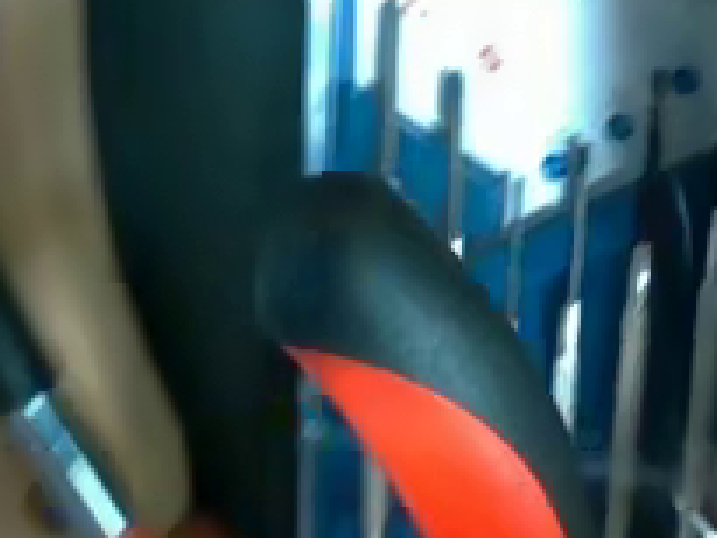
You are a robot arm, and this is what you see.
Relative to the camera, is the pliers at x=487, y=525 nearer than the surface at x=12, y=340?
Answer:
yes
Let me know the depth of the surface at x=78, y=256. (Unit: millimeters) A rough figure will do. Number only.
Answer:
179
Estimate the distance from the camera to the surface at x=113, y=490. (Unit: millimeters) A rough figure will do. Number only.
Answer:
183
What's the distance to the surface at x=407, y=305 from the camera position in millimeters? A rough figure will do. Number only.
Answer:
75
